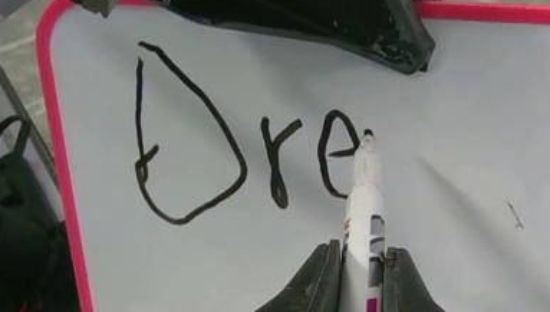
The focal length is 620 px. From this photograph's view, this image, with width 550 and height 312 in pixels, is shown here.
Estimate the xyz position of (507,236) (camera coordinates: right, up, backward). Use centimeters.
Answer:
(8.0, -2.8, -20.3)

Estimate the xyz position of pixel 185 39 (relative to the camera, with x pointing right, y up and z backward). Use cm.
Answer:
(-3.0, 4.1, -23.3)

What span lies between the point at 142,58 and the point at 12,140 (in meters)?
0.354

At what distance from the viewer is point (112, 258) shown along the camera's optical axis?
27.5cm

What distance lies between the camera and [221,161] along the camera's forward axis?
24.1 centimetres

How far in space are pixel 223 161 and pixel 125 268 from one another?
71mm

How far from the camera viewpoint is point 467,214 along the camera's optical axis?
8.17 inches

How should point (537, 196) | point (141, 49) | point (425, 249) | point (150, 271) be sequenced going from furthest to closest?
point (150, 271)
point (141, 49)
point (425, 249)
point (537, 196)

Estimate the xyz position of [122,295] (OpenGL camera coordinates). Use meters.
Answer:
(-0.063, -0.060, -0.279)

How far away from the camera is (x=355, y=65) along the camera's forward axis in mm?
210

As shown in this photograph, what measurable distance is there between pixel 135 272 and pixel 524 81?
17.6 centimetres

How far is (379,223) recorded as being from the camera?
0.149m

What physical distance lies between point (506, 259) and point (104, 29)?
0.551 feet

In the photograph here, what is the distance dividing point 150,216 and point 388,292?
0.544 ft

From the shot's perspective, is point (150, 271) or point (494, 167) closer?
point (494, 167)

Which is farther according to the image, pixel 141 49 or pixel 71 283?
pixel 71 283

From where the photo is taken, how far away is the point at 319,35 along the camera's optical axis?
0.627 ft

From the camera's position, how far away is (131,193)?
262 millimetres

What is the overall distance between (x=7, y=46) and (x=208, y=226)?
17.43 inches

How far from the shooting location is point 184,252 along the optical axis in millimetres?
260

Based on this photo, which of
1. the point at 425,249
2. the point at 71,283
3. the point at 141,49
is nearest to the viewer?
the point at 425,249

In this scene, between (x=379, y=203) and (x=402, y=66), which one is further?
(x=402, y=66)

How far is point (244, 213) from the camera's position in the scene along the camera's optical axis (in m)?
0.243
